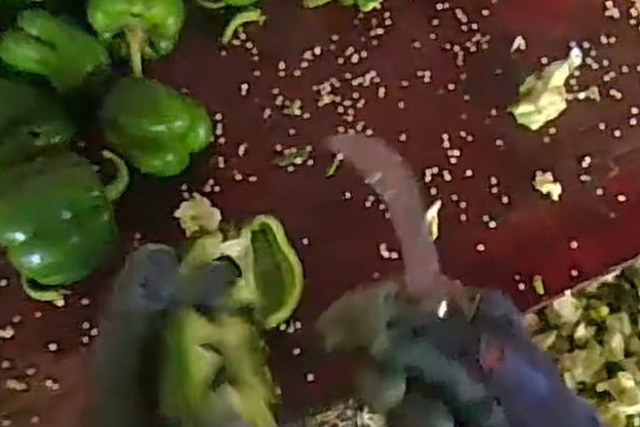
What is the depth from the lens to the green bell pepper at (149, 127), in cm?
51.1
